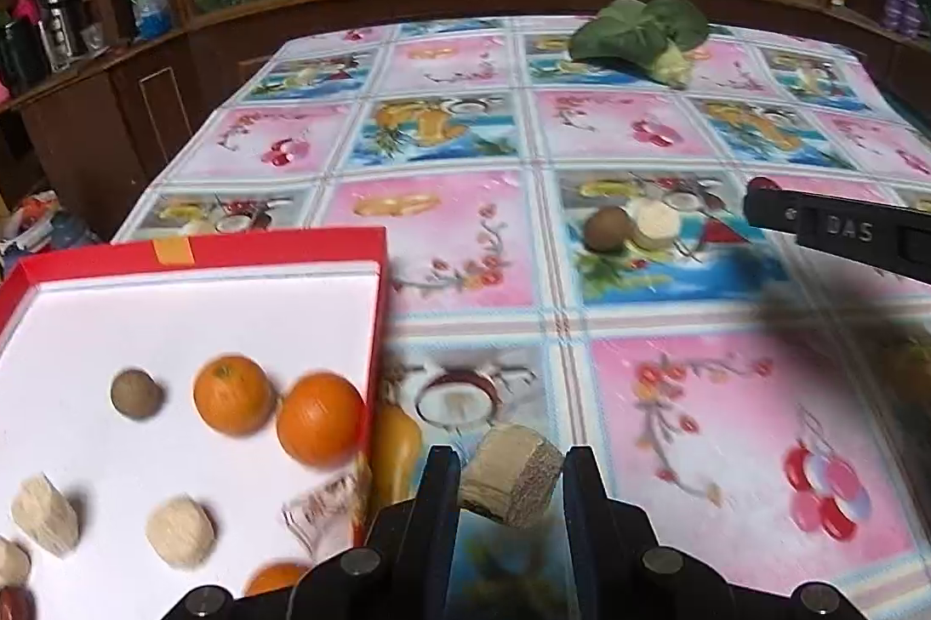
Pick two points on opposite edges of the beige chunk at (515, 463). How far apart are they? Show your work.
Physical span ≈ 2.2 cm
Edge pixels: (492, 519), (530, 429)
Span in the image = √((530 - 492)² + (519 - 429)²) = 98 px
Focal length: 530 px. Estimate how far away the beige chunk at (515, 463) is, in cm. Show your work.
Depth = focal length · physical span / span in the image = 530 · 2.2 / 98 = 11.9 cm
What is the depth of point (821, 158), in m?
0.370
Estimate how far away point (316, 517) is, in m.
0.149
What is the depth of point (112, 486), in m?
0.164
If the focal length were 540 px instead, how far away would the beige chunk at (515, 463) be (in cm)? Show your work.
Depth = focal length · physical span / span in the image = 540 · 2.2 / 98 = 12.1 cm
